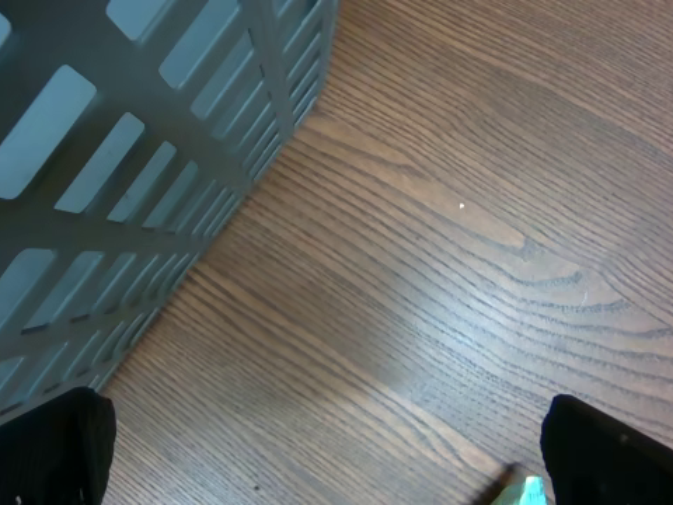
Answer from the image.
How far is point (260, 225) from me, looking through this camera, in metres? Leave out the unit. 0.288
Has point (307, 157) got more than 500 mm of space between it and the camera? no
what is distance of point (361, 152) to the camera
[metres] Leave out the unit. 0.289
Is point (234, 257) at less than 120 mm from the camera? no
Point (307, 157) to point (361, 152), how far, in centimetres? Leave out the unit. 3.4
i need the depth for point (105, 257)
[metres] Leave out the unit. 0.156
